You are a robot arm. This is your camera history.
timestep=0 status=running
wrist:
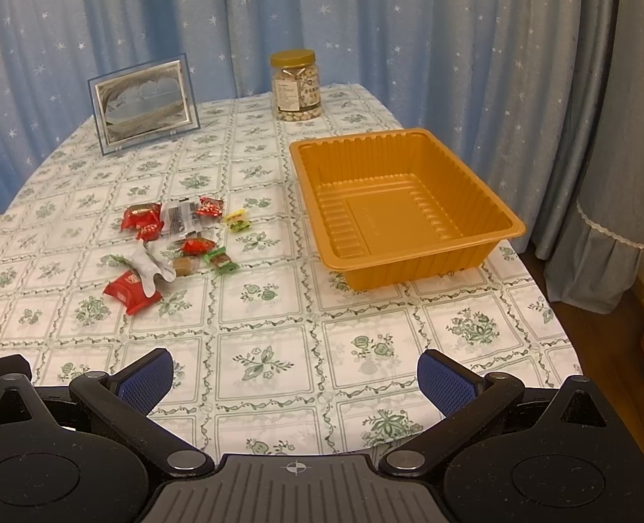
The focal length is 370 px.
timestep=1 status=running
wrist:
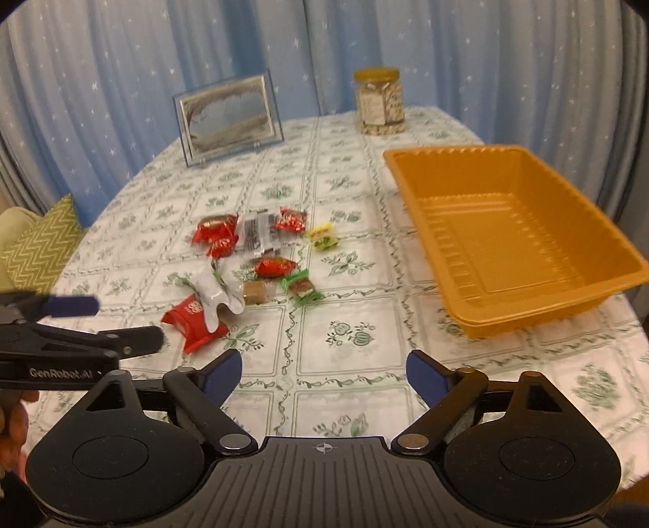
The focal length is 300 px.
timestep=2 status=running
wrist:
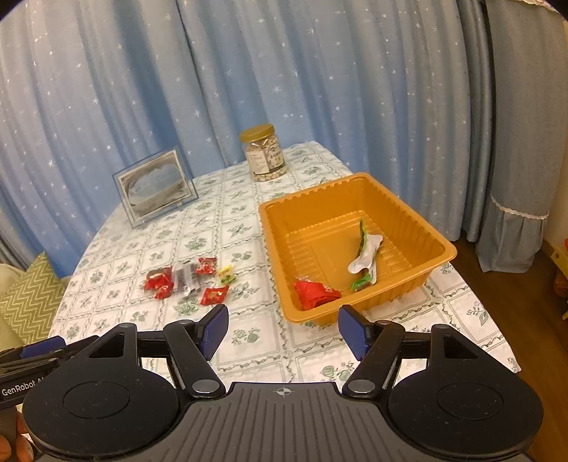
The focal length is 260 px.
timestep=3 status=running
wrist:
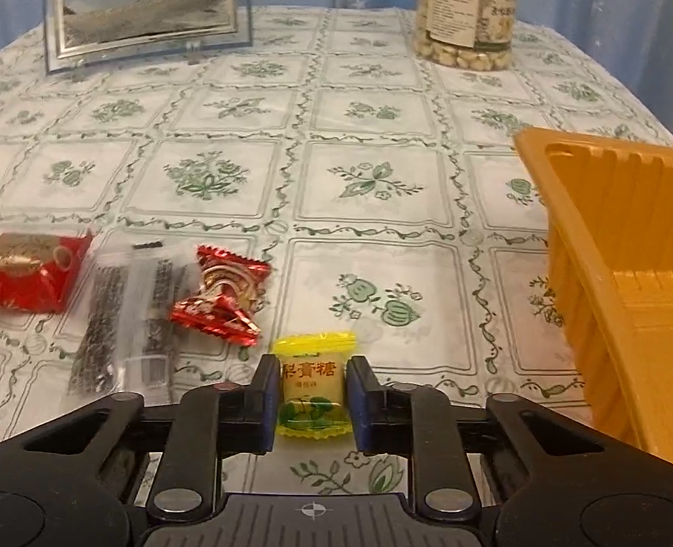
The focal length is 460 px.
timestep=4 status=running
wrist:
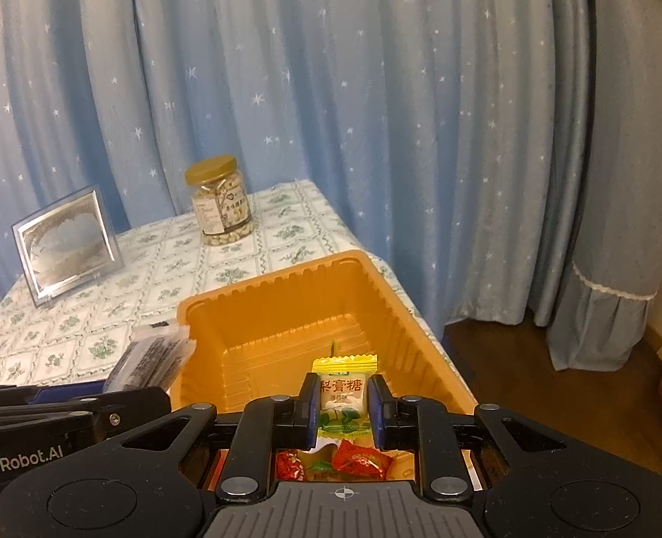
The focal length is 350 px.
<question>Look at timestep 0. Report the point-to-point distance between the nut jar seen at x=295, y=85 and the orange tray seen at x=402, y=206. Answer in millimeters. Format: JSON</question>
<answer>{"value_mm": 377}</answer>
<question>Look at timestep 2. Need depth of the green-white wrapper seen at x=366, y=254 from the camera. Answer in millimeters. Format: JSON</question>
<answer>{"value_mm": 364}</answer>
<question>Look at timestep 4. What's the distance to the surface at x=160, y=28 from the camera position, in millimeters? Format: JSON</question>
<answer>{"value_mm": 600}</answer>
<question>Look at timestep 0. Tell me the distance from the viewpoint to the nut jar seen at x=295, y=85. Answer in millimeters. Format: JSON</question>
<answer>{"value_mm": 695}</answer>
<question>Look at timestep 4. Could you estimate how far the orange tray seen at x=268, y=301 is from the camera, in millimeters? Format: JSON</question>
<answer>{"value_mm": 389}</answer>
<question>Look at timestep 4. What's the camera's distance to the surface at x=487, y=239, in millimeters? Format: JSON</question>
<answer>{"value_mm": 1206}</answer>
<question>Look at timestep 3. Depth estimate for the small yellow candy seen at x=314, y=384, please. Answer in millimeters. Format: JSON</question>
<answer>{"value_mm": 138}</answer>
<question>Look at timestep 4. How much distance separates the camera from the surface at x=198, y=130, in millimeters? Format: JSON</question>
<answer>{"value_mm": 796}</answer>
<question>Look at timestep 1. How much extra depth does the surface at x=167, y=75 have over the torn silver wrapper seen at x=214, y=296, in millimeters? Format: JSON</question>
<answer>{"value_mm": 400}</answer>
